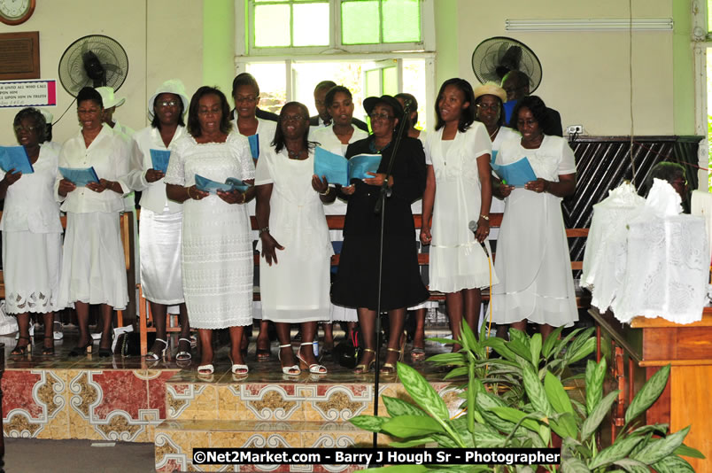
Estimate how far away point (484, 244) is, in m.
4.71
